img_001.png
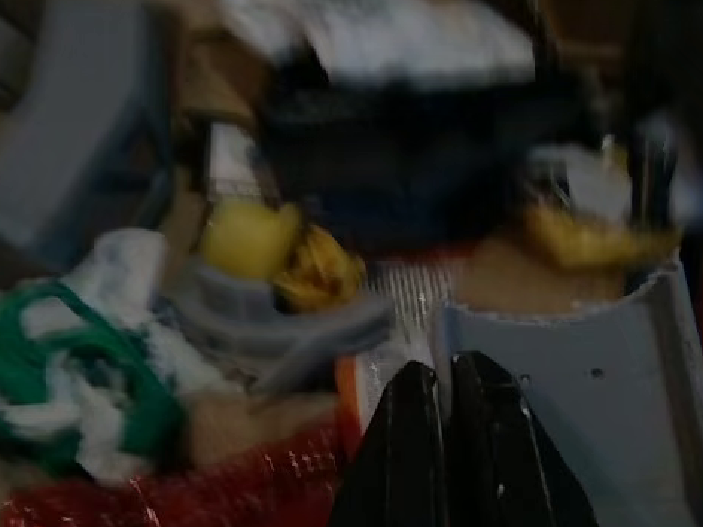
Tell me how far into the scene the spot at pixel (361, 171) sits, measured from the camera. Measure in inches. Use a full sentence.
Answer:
The z-distance from the camera to the spot at pixel (361, 171) is 7.0 in.
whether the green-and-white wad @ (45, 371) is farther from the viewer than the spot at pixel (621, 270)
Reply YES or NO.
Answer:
NO.
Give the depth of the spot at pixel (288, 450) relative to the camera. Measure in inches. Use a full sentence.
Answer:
The z-distance from the camera to the spot at pixel (288, 450) is 5.0 in.
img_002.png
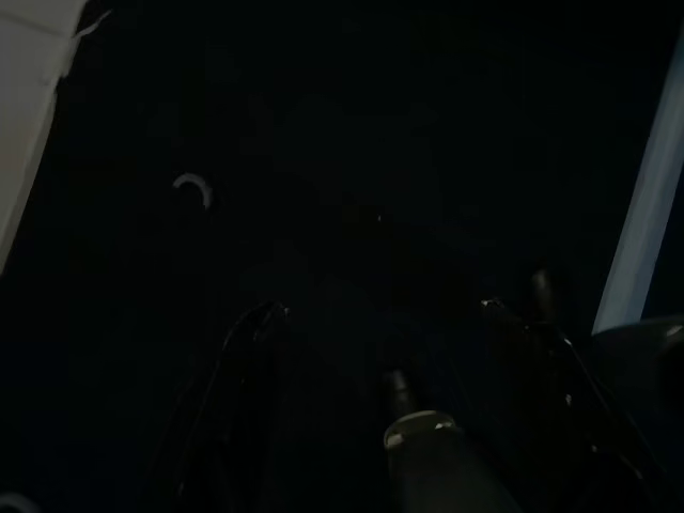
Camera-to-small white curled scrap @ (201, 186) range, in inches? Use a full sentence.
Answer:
The photo places the small white curled scrap @ (201, 186) at a depth of 25.9 in.
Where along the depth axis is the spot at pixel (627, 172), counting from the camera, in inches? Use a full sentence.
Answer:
In camera coordinates, the spot at pixel (627, 172) has a depth of 28.5 in.
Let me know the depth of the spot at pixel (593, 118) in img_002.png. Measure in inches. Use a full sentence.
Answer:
The spot at pixel (593, 118) in img_002.png is at a depth of 29.0 in.
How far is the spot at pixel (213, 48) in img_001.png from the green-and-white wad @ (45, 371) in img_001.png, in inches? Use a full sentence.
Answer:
The segment joining the spot at pixel (213, 48) in img_001.png and the green-and-white wad @ (45, 371) in img_001.png has a length of 4.9 in.
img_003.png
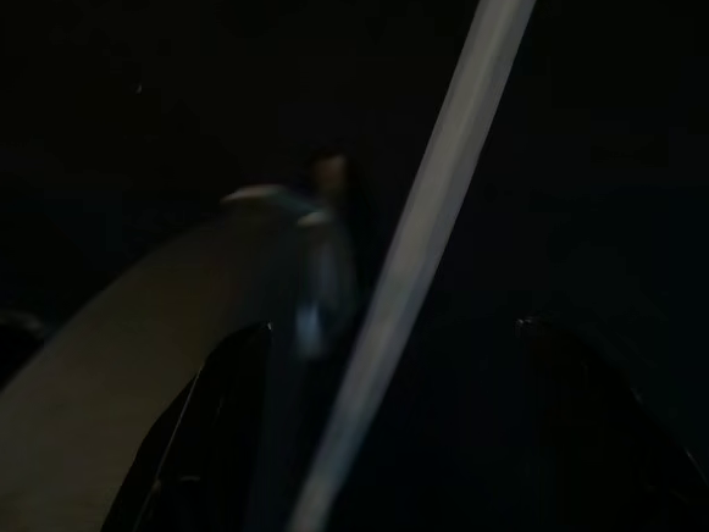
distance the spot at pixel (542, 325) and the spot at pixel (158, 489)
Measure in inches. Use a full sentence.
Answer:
The 3D distance between the spot at pixel (542, 325) and the spot at pixel (158, 489) comes to 3.0 in.
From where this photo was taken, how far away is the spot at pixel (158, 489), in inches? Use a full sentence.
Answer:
The spot at pixel (158, 489) lies at roughly 2.5 in from the camera.
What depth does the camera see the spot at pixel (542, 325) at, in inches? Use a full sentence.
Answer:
Looking through the camera, the spot at pixel (542, 325) is about 4.0 in away.
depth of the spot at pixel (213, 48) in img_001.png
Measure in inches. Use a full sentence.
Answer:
The camera sees the spot at pixel (213, 48) in img_001.png at a depth of 8.3 in.
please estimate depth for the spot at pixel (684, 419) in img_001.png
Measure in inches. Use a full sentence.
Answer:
Looking through the camera, the spot at pixel (684, 419) in img_001.png is about 4.1 in away.
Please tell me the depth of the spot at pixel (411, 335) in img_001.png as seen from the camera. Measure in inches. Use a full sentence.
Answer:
Seen from the camera, the spot at pixel (411, 335) in img_001.png lies at a depth of 6.1 in.
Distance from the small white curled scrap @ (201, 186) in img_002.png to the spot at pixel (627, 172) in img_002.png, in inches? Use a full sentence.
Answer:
In the real scene, the spot at pixel (627, 172) in img_002.png and the small white curled scrap @ (201, 186) in img_002.png are separated by 27.4 in, point to point.
